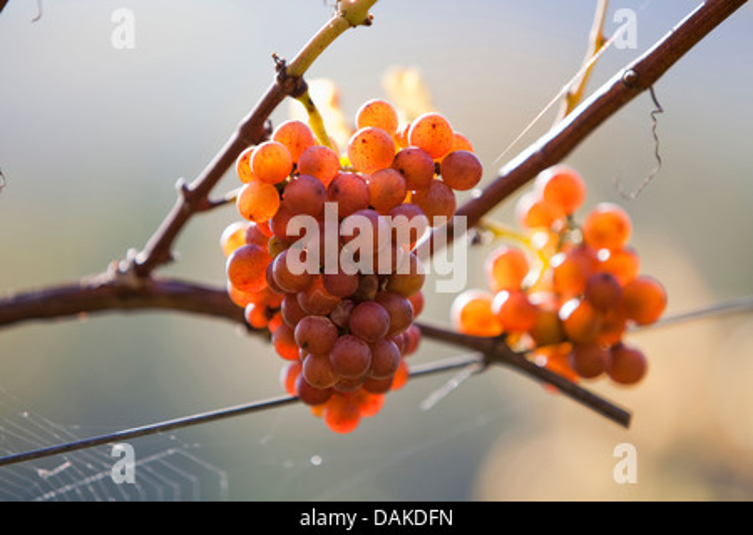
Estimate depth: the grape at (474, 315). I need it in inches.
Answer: 15 in.
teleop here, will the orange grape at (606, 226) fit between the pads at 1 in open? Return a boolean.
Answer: True
